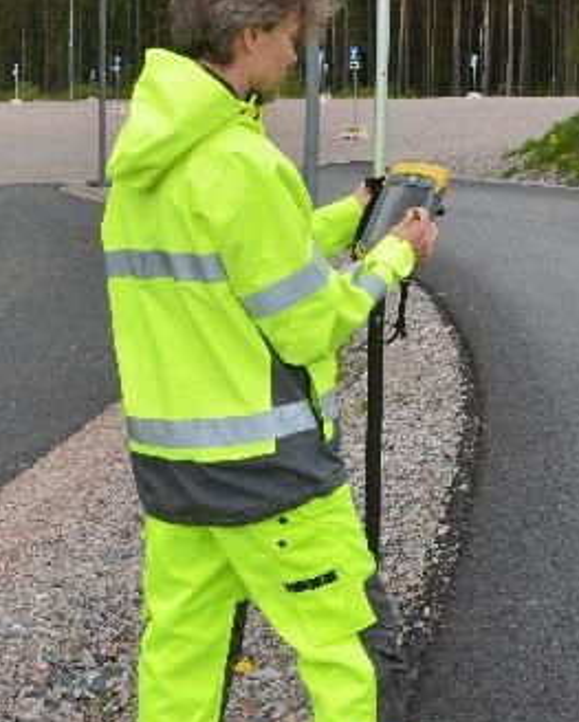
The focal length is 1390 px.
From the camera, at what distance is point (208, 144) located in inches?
110

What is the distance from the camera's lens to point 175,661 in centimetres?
310

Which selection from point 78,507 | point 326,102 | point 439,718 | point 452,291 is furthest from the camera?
point 326,102

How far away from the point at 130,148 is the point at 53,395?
9034mm

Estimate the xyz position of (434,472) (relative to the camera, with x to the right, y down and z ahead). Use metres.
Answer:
(0.71, 0.55, 6.85)

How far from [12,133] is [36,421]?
4727 cm

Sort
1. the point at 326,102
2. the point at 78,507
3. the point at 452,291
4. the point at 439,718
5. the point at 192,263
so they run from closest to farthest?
the point at 192,263
the point at 439,718
the point at 78,507
the point at 452,291
the point at 326,102

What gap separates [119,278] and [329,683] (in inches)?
38.4

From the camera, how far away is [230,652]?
3.22 metres

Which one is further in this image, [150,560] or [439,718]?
[439,718]

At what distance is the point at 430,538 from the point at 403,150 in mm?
36151

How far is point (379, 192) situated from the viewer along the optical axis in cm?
351

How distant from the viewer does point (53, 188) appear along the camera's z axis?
34.3m

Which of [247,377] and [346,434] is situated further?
[346,434]

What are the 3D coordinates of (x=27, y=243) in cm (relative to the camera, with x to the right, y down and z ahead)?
(-407, -184, 2167)

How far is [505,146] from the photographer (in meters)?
38.2

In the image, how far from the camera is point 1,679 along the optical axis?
5390 millimetres

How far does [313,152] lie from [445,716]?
8.99 meters

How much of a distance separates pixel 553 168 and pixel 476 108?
25.7 m

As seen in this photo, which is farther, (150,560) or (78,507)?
(78,507)

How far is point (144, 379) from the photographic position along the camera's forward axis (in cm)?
300

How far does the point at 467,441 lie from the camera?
24.4 ft

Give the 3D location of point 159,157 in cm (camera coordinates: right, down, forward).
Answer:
(-26, -41, 278)
